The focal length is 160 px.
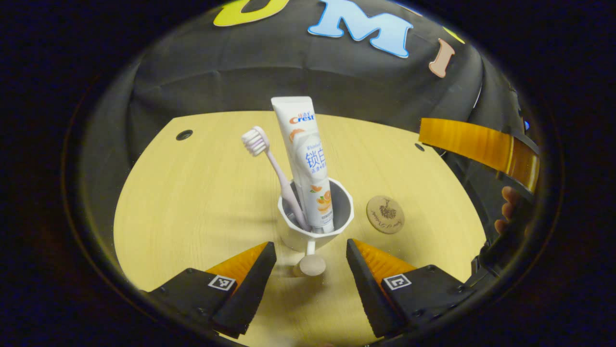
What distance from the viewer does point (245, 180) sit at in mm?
275

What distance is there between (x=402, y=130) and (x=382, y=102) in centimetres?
19.2

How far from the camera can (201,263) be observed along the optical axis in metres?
0.149

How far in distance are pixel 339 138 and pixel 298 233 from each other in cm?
38.4

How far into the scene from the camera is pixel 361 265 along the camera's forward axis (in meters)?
0.092

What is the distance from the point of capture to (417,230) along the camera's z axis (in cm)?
26.0

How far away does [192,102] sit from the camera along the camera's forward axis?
0.412 metres

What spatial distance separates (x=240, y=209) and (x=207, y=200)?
67 millimetres

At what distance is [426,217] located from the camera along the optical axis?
0.288m

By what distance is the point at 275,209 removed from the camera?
247 millimetres

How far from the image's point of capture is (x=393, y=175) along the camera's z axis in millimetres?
366

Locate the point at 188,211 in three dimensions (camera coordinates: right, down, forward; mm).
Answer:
(-208, 66, 200)

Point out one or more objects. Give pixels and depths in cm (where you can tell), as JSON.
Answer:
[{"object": "wooden desktop", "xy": [202, 193], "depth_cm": 23.4}, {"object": "pink toothbrush", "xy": [287, 188]}, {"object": "round brown coaster", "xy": [385, 214], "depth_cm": 27.2}, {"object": "white toothpaste tube", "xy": [305, 154], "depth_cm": 11.2}, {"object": "white cup", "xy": [293, 233], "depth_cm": 13.7}]

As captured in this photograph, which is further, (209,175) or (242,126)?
(242,126)

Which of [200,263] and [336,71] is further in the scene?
[336,71]

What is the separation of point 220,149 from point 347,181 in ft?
1.019

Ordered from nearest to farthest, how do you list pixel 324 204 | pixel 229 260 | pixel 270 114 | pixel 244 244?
pixel 229 260, pixel 324 204, pixel 244 244, pixel 270 114

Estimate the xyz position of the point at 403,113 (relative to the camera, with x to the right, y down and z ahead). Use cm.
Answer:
(41.3, -32.3, 52.5)
